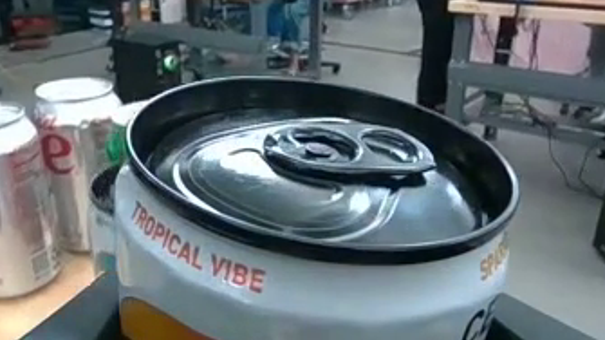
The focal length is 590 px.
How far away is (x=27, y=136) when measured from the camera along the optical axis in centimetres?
35.4

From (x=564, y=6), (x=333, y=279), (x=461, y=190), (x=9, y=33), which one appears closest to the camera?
(x=333, y=279)

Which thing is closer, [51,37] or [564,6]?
[564,6]

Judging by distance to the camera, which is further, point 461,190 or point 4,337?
point 4,337

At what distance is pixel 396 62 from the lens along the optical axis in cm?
460.3

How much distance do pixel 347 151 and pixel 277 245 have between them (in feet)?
0.079

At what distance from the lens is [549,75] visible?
8.412 feet

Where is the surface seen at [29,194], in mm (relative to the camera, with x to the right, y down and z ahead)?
(-174, 15, 360)

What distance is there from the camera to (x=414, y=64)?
14.874ft

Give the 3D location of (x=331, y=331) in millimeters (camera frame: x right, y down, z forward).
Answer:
(3, 18, 65)

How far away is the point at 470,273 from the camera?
0.237 ft

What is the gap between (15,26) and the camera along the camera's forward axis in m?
4.815

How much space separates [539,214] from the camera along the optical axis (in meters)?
2.622

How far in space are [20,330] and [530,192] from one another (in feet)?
8.992

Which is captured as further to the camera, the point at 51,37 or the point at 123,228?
the point at 51,37

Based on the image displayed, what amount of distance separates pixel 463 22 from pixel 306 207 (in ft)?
9.358

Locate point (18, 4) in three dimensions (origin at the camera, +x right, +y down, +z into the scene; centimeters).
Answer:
(-241.2, -140.7, 484.2)

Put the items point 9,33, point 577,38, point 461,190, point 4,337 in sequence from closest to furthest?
point 461,190
point 4,337
point 577,38
point 9,33

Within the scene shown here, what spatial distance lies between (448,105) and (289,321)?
2975 millimetres

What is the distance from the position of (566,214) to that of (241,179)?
2.795m

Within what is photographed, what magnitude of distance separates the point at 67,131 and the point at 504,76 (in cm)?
256.1

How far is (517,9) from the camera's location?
2549 mm

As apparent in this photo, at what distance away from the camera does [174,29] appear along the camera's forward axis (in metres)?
3.620
